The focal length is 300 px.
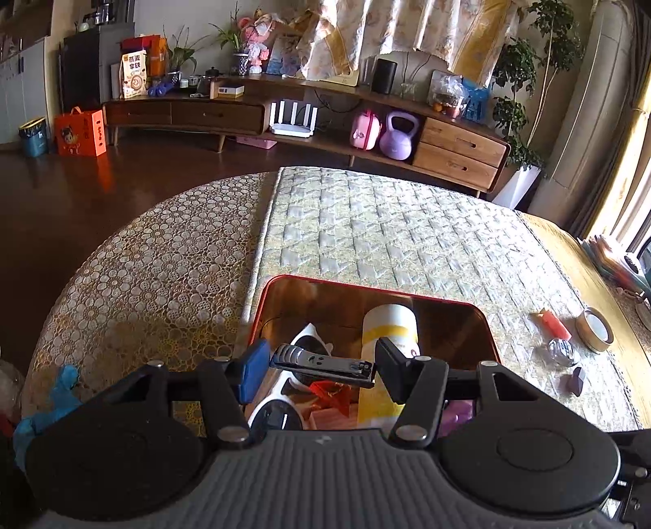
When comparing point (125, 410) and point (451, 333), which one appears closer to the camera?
point (125, 410)

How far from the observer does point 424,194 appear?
1.695ft

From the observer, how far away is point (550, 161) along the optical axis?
139.4 centimetres

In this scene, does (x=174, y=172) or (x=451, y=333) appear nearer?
(x=451, y=333)

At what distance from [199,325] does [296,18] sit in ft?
5.68

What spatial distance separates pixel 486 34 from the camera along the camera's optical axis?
3.690 ft

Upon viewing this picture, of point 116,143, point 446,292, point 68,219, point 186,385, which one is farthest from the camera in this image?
point 116,143

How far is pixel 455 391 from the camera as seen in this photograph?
8.7 centimetres

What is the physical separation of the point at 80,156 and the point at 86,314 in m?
2.04

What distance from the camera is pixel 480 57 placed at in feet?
3.98

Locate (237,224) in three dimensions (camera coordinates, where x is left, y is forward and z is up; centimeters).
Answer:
(10.8, 37.2, 5.9)

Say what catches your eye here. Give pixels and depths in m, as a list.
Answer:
- red box [486,325]: 0.219 m
- nail clipper [323,363]: 0.147 m

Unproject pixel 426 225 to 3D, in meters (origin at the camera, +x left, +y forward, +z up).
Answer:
(-0.158, 0.440, 0.070)

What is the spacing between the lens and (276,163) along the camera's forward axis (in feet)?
5.29

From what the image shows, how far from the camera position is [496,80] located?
4.142ft

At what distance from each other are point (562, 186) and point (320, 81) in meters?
1.56

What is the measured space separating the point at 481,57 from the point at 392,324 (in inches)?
70.48

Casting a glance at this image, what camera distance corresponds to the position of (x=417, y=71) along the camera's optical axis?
1458 millimetres
